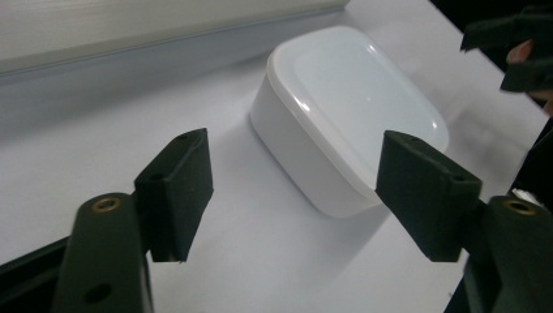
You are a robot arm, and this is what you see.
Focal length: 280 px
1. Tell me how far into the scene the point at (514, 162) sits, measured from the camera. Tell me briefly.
35.1 cm or so.
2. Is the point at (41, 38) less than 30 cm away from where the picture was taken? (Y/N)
Y
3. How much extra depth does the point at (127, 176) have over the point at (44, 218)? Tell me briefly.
2.5 cm.
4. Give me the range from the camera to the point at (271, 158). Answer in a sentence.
That's 21.6 cm.
